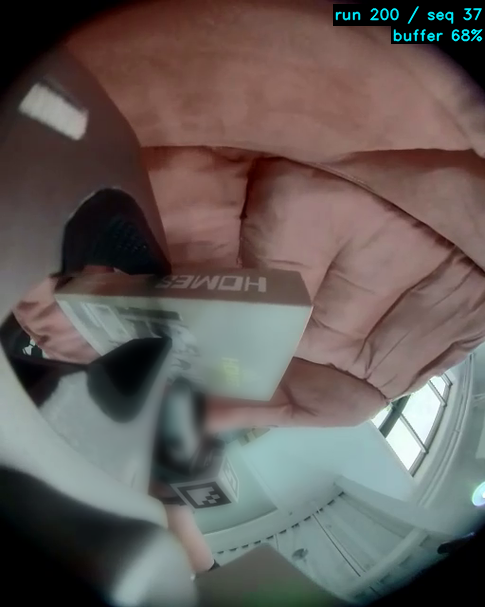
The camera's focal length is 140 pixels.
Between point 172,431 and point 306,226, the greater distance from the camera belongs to point 306,226.
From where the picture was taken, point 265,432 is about 2045 millimetres away.
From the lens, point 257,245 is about 206 millimetres away.
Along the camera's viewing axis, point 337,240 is 158 millimetres out.
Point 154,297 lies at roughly 94 millimetres from the camera.
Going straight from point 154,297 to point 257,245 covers 166 millimetres.
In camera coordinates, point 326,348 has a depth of 279 millimetres.
